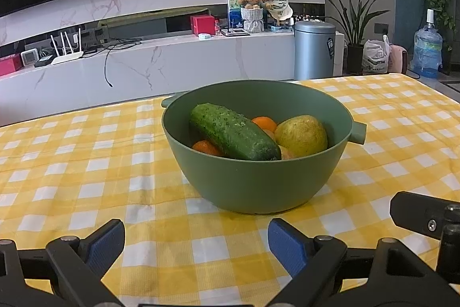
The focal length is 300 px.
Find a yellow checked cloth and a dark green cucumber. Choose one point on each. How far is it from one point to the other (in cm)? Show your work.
Yellow checked cloth: pixel (40, 181), depth ~ 35.4 cm
Dark green cucumber: pixel (237, 137), depth ~ 24.2 cm
Difference in the image plane ~ 24.4 cm
Depth difference = 35.4 - 24.2 = 11.2 cm
Distance = sqrt(difference in the image plane**2 + depth difference**2) = sqrt(24.4**2 + 11.2**2) = 26.8 cm
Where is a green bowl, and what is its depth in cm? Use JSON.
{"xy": [239, 186], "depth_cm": 23.8}
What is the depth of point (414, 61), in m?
1.902
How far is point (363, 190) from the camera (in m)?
0.282
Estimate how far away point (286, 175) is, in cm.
22.3
